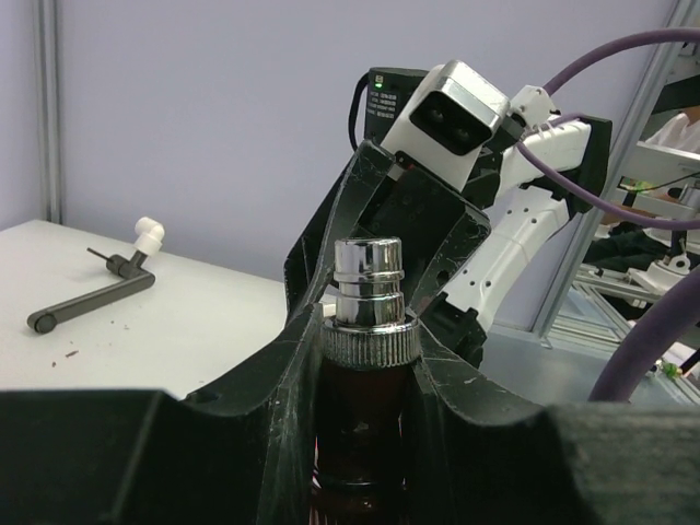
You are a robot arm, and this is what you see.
What's the distance from my viewpoint to point [88, 243]? about 31.1 in
What's the distance from my viewpoint to point [22, 303]? about 23.1 in
What's the distance from my viewpoint to point [321, 408]? about 4.3 in
What's the distance from my viewpoint to point [173, 234]? about 34.4 in
What's the distance from my viewpoint to point [248, 325]? about 26.5 in
What's the distance from my viewpoint to point [197, 94]? about 30.3 in
How far from the camera would you say point [10, 184] is? about 29.9 in
